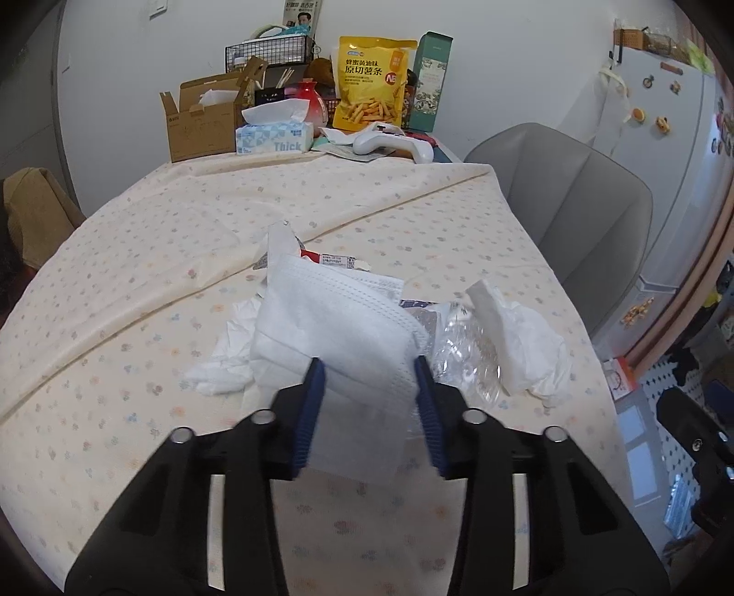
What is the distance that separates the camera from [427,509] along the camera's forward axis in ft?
0.376

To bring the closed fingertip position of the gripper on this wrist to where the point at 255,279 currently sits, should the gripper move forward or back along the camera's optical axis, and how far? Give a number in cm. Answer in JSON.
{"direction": "forward", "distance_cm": 9.5}

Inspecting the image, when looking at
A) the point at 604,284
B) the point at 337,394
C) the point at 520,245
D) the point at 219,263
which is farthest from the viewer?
the point at 604,284

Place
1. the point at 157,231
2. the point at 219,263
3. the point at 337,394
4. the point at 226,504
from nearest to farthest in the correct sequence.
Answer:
the point at 226,504 → the point at 337,394 → the point at 219,263 → the point at 157,231

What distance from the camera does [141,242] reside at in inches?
9.83

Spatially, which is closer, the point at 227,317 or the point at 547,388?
the point at 547,388

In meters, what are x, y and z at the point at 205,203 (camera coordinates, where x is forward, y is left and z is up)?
(0.314, 0.211, 0.119)

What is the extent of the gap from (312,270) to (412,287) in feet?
0.400

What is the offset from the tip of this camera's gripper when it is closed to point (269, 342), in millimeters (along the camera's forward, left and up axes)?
(1, 48, 11)

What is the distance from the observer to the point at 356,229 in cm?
29.5

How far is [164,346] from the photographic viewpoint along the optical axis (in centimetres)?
16.6

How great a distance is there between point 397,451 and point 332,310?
0.247 ft

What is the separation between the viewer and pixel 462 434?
7.3 cm

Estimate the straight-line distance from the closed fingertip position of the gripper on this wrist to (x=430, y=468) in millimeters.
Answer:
72

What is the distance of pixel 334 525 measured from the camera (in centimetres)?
10.5

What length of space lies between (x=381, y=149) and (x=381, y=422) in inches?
20.58

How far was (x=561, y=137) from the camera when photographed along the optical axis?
477 mm

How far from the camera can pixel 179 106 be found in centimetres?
42.4

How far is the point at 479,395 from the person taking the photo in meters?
0.162

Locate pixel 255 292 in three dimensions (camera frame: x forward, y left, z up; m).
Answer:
(0.214, 0.089, 0.001)

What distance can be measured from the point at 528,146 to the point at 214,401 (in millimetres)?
737

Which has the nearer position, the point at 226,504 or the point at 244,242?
the point at 226,504

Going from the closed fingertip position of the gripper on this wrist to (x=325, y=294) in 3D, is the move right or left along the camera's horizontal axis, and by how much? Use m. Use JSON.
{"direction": "left", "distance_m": 0.019}

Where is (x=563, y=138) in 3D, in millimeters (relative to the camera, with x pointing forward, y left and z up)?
(475, -468, 370)

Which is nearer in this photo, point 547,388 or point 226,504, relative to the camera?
point 226,504

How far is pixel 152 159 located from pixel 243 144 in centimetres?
83.7

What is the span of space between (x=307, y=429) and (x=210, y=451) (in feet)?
0.105
